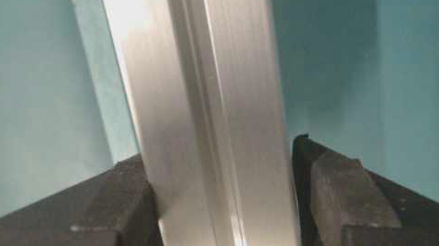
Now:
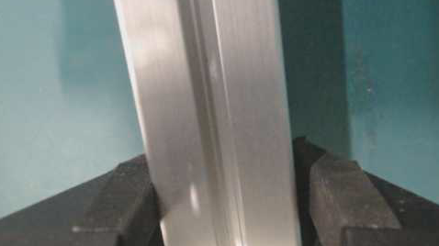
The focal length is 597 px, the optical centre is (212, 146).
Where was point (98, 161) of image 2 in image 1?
[49, 81]
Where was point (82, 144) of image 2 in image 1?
[35, 69]
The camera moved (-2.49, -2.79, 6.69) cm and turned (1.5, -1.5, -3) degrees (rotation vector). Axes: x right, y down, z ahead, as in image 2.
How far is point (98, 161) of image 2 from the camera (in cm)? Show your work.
Match in image 1: (49, 81)
Lens distortion: small
With the camera's turn undone = (49, 81) rotated by (-1.5, 1.5, 3) degrees = (69, 89)
Disparity in y = 89 - 161 = -72 px
Pixels from centre = 89 - 146 = -57 px
Depth = (focal length × move down - pixels from centre × move ahead) / disparity = (597 × (-2.79) - (-57) × 6.69) / (-72) = (-1665.63 - (-381.33)) / (-72) = -1284.3 / (-72) = 17.8 cm
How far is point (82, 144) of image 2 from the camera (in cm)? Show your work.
Match in image 1: (35, 69)
Lens distortion: small
With the camera's turn undone = (35, 69) rotated by (-1.5, 1.5, 3) degrees = (56, 77)
Disparity in y = 77 - 144 = -67 px
Pixels from centre = 77 - 146 = -69 px
Depth = (focal length × move down - pixels from centre × move ahead) / disparity = (597 × (-2.79) - (-69) × 6.69) / (-67) = (-1665.63 - (-461.61)) / (-67) = -1204.02 / (-67) = 18.0 cm
